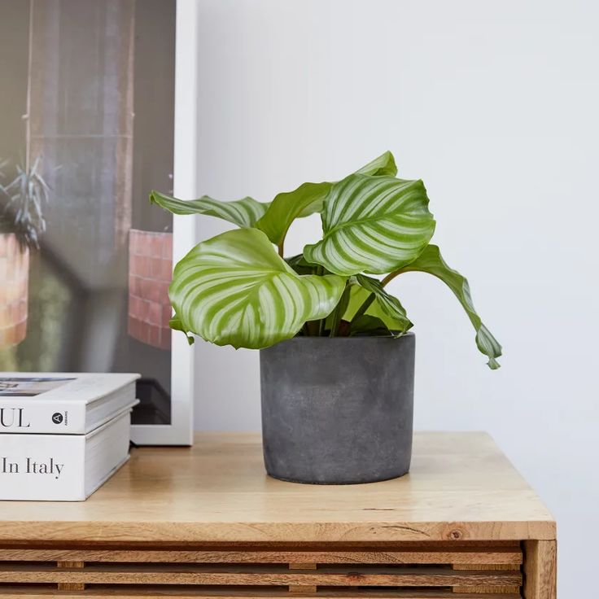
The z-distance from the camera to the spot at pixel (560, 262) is 59.7 inches.
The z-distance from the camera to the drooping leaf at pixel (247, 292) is 42.4 inches.
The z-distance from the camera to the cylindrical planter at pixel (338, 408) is 46.4 inches.
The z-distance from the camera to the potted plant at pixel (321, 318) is 43.5 inches.
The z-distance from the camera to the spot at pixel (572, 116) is 59.7 inches.
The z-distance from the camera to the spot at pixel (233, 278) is 42.8 inches.
